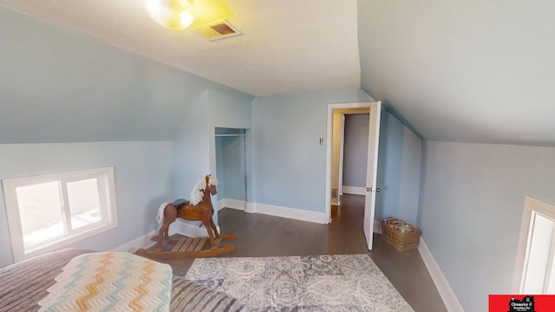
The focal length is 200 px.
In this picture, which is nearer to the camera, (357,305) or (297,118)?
(357,305)

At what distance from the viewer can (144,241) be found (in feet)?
9.41

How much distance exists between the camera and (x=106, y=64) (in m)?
1.74

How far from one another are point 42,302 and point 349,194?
5.48m

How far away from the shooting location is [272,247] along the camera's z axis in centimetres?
281

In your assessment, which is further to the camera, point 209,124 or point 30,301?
point 209,124

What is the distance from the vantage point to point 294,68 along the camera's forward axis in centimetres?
225

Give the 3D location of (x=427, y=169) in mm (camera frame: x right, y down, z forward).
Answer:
(2013, 181, 2701)

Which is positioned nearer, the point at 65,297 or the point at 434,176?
the point at 65,297

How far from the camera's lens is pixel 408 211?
10.3ft

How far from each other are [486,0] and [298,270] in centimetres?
250

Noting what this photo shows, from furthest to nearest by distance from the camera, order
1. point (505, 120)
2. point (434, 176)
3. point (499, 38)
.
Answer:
1. point (434, 176)
2. point (505, 120)
3. point (499, 38)

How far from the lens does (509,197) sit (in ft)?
4.01

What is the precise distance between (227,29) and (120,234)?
2832 millimetres

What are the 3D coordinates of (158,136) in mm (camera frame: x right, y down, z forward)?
(-1723, -282, 2900)

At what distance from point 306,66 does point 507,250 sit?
83.2 inches

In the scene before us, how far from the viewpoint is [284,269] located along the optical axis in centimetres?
233

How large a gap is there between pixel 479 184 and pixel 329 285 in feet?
5.24

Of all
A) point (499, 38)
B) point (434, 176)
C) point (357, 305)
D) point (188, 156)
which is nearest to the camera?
point (499, 38)

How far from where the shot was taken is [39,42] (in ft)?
4.48

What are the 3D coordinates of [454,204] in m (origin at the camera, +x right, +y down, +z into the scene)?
(1.66, 0.46, 1.87)

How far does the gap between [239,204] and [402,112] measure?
3308 millimetres

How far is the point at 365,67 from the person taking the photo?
6.74 ft
